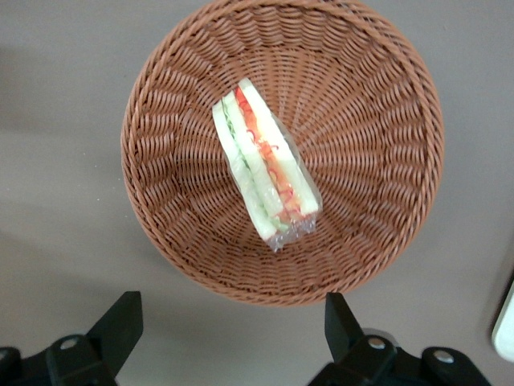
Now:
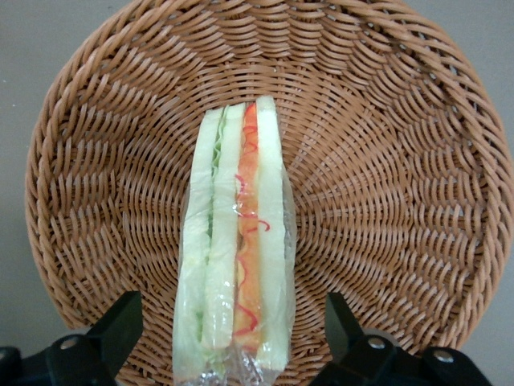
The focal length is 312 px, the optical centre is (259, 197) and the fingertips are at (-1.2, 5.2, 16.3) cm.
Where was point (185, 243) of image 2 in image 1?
[236, 177]
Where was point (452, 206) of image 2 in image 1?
[407, 125]
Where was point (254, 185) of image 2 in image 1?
[259, 129]
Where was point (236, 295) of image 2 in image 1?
[276, 187]
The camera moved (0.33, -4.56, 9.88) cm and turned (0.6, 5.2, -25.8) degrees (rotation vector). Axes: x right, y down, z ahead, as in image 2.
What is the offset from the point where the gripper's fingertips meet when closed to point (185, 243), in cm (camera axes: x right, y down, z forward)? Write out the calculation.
Match in image 1: (236, 177)
Lens distortion: small
Without the rotation = (236, 177) rotated by (-0.6, -5.2, 25.8) degrees = (219, 166)
Disparity in y = 166 − 243 = -77 px
Pixels from centre = 166 − 197 = -31 px
Depth = (focal length × move down − pixels from centre × move ahead) / disparity = (312 × (-4.56) − (-31) × 9.88) / (-77) = (-1422.72 − (-306.28)) / (-77) = -1116.44 / (-77) = 14.5 cm
Right of the camera = (x − centre x) × depth / focal length = (185 − 259) × 14.5 / 312 = -3.4 cm
Down from the camera = (y − centre y) × depth / focal length = (243 − 197) × 14.5 / 312 = 2.1 cm
Offset = (right, down, depth) − fingertips = (-3.4, 2.1, 14.5) − (-1.2, 5.2, 16.3) = (-2.2, -3.1, -1.8) cm
If I closed now, would that point be between the fingertips? no
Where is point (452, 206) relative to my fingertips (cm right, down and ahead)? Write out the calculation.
Match in image 1: (407, 125)
Lens distortion: small
Without the rotation = (407, 125) rotated by (-0.6, -5.2, 25.8) degrees = (389, 194)
Disparity in x = 389 − 452 = -63 px
Pixels from centre = 389 − 259 = 130 px
Depth = (focal length × move right − pixels from centre × move ahead) / disparity = (312 × 0.33 − 130 × 9.88) / (-63) = (102.96 − 1284.4) / (-63) = -1181.44 / (-63) = 18.8 cm
Right of the camera = (x − centre x) × depth / focal length = (452 − 259) × 18.8 / 312 = 11.6 cm
Down from the camera = (y − centre y) × depth / focal length = (206 − 197) × 18.8 / 312 = 0.5 cm
Offset = (right, down, depth) − fingertips = (11.6, 0.5, 18.8) − (-1.2, 5.2, 16.3) = (12.8, -4.7, 2.5) cm
If I closed now, would that point be between the fingertips? no
